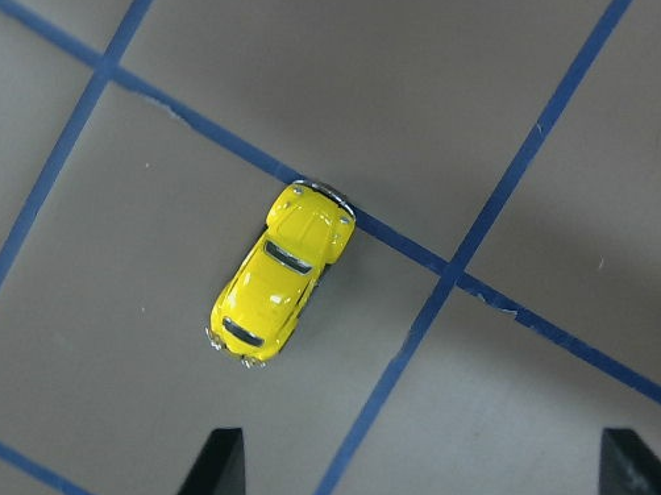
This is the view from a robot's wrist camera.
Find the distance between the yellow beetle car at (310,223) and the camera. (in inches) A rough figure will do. 12 inches
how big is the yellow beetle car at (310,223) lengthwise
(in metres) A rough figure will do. 0.11 metres
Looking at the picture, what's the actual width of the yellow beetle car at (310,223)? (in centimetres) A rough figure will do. 4 centimetres
